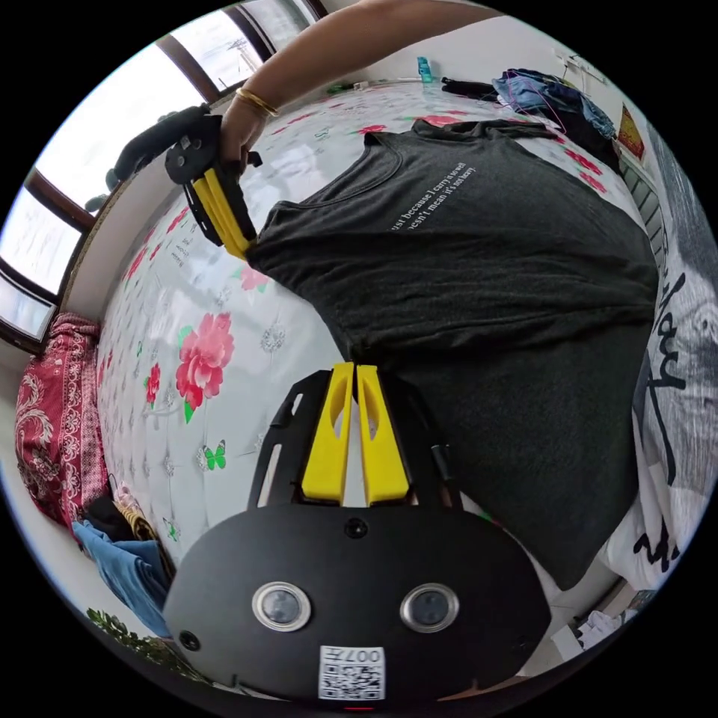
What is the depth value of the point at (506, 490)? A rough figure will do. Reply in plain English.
The distance from the camera to the point at (506, 490) is 14 centimetres.

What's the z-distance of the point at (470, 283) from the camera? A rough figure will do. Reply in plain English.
In camera coordinates, the point at (470, 283) has a depth of 20 centimetres.

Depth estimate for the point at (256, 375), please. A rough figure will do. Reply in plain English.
Seen from the camera, the point at (256, 375) lies at a depth of 25 centimetres.

